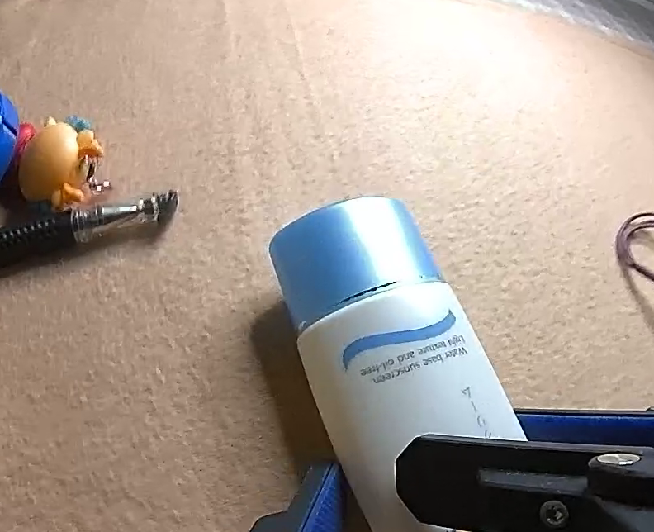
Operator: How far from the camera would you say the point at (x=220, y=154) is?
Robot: 19.2 cm.
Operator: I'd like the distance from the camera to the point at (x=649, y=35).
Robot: 45.7 cm.
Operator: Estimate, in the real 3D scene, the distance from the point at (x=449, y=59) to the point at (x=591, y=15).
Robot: 27.1 cm.
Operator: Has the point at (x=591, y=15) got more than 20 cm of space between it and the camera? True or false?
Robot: True.
